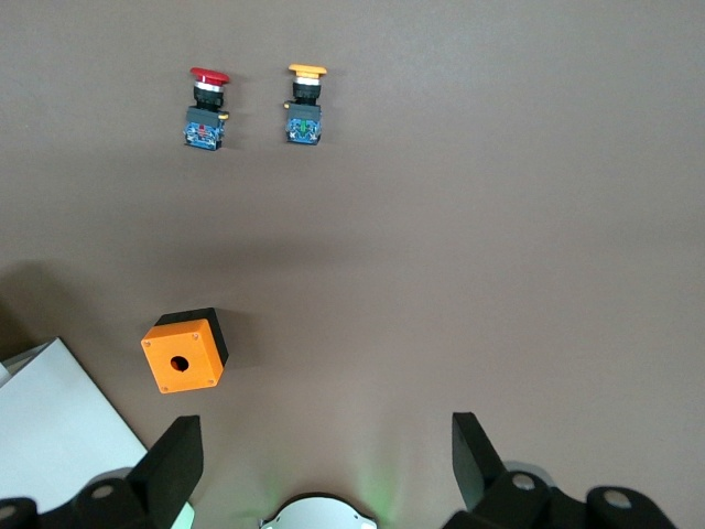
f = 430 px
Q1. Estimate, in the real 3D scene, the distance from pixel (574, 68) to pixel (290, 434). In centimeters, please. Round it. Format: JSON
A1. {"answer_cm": 60}

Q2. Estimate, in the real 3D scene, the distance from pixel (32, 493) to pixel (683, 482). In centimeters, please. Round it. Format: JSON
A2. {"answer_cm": 91}

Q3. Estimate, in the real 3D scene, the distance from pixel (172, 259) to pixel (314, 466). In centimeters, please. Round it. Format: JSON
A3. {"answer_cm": 38}

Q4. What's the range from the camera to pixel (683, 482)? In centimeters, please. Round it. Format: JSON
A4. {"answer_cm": 69}

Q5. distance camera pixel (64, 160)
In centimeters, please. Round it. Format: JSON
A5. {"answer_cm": 48}

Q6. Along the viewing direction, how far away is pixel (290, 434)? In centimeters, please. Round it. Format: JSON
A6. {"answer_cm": 63}

